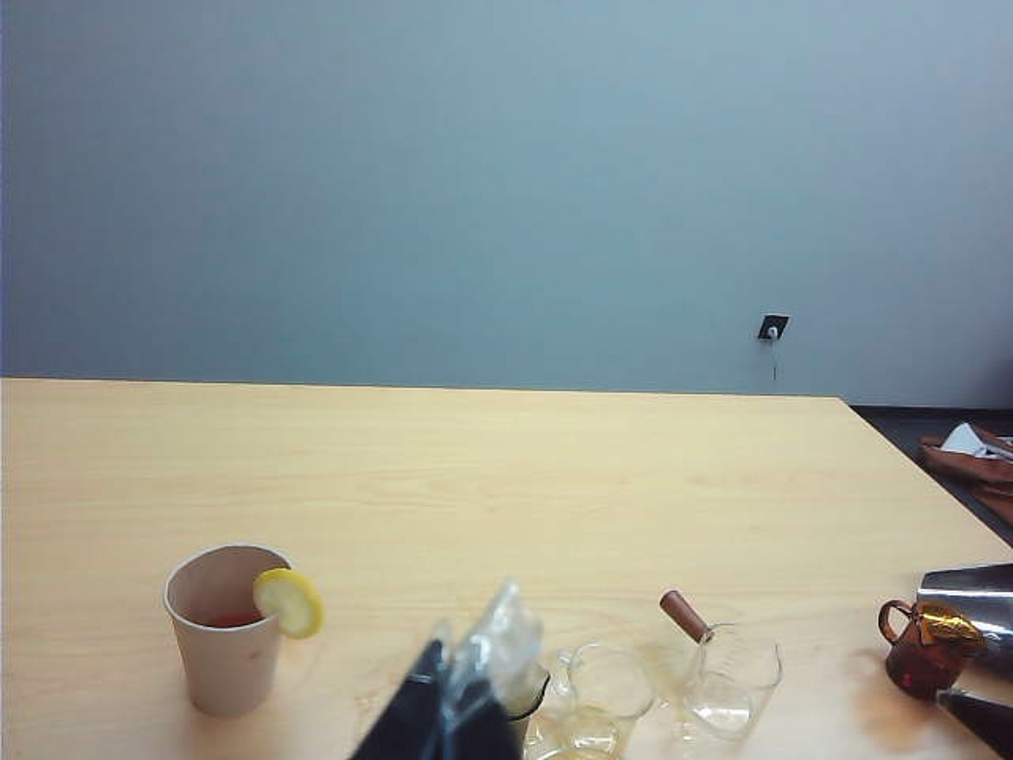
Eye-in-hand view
To move the beige cup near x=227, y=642 away from the middle of the image, do I slide it left or right?
left
In the picture, is moving to the beige cup from the centre a move away from or towards the left edge?
towards
